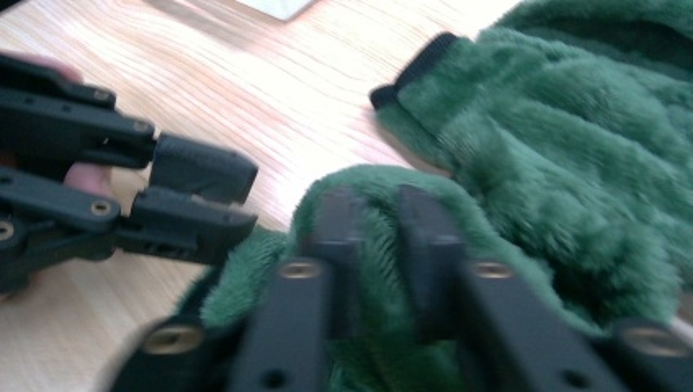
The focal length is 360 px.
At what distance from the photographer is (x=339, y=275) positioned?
76mm

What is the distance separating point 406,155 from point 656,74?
0.102 metres

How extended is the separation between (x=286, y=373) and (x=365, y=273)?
0.045 metres

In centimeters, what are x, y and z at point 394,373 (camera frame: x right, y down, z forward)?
(1.2, 4.2, 8.4)

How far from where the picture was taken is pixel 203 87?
221mm

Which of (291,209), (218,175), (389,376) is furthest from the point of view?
(291,209)

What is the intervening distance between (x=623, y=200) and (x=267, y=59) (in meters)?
0.201

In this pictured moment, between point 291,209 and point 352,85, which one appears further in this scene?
point 352,85

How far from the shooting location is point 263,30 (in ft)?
0.798

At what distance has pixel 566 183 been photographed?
0.106 m

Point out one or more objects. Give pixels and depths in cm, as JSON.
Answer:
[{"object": "fleece", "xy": [523, 164], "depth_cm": 11.1}]

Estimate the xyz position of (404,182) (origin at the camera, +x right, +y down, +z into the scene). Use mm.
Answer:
(17, -4, 106)

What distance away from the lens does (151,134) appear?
0.461ft

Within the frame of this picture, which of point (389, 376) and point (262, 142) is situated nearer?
point (389, 376)

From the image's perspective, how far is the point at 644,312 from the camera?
8.6cm

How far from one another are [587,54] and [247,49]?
7.53 inches

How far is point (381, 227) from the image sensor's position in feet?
0.319

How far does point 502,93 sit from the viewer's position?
153 mm
